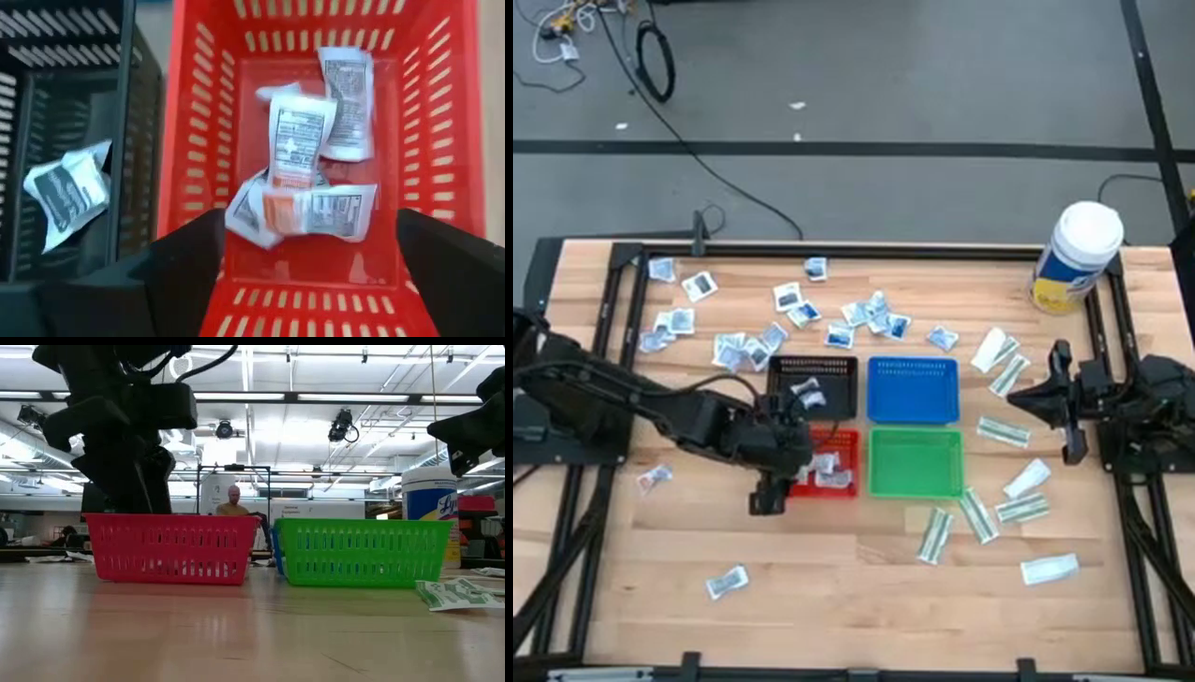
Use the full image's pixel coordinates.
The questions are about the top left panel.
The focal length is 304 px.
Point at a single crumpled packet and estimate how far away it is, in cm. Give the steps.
Pixel: (66, 191)
Opposite edges: (63, 155), (86, 225)
Size in pixels = sqrt((86 - 63)**2 + (225 - 155)**2) = 74 px
Physical size ~ 4.1 cm
Distance from the camera = focal length * physical size / size in pixels = 304 * 4.1 / 74 = 16.8 cm
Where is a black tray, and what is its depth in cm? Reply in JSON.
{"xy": [125, 140], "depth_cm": 12.0}
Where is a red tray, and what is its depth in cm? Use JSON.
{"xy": [442, 140], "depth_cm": 12.0}
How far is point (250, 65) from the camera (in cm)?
16.9
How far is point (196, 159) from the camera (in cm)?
12.9
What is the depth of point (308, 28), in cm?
14.7
